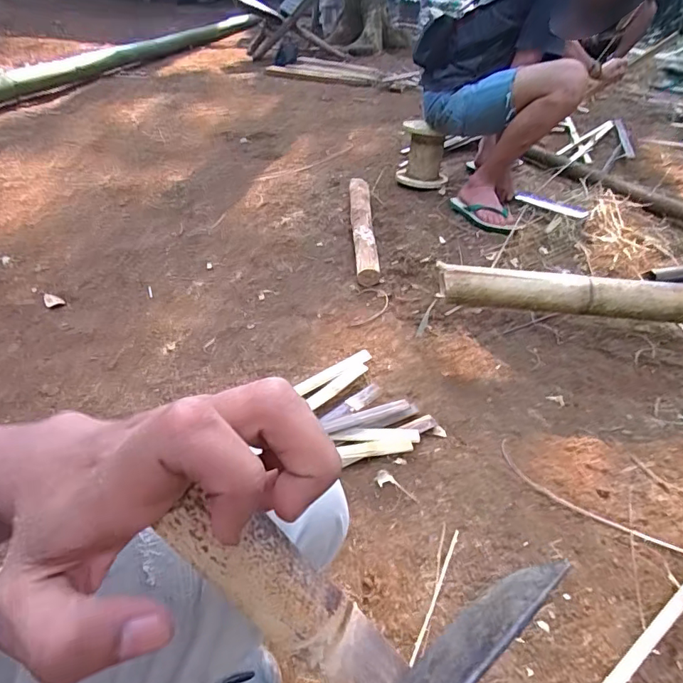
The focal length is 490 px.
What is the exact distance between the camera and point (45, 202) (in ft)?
5.41

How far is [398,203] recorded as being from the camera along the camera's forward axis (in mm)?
1731

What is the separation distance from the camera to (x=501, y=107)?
1.46 m

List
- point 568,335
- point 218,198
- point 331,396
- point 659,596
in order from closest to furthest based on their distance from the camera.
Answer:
point 659,596 → point 331,396 → point 568,335 → point 218,198

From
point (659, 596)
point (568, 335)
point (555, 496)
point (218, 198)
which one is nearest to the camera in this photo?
point (659, 596)

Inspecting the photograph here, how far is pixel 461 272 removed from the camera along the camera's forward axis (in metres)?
1.03

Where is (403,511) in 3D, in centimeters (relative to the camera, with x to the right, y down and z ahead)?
(10.1, 27.4, 79.0)

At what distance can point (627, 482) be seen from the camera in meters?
0.84

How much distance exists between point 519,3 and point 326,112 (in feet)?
4.72

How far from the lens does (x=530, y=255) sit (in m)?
1.45

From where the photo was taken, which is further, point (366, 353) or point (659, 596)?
point (366, 353)

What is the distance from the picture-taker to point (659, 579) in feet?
2.31

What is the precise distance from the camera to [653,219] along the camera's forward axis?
1.60 meters

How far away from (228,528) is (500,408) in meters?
0.91

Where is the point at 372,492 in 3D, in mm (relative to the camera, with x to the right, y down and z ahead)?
(52, 252, 814)

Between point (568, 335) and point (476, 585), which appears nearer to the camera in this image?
point (476, 585)

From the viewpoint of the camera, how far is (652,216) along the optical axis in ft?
5.28

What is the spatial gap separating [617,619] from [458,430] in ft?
1.22

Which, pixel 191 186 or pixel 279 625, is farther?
pixel 191 186

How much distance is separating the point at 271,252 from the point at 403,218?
46.6 cm

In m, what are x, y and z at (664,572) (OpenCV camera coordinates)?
(0.468, 0.335, 0.712)

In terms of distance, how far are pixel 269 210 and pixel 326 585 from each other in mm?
1558

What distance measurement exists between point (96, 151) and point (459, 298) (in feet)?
5.68
